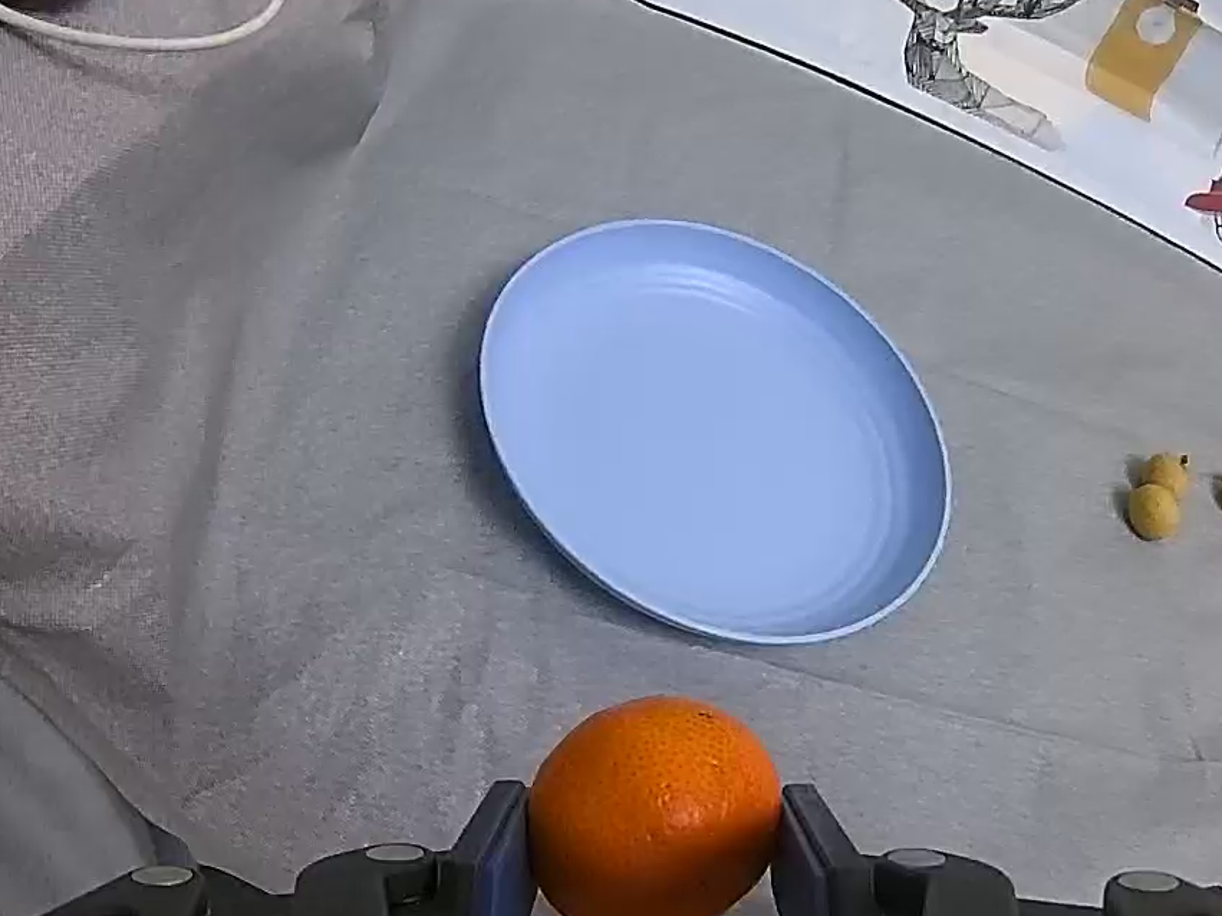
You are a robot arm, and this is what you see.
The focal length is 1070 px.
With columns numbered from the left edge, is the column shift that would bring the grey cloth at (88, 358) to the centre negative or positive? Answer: positive
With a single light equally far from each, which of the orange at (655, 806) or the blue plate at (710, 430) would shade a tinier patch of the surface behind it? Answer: the orange
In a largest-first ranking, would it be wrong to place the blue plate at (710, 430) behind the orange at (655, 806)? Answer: yes
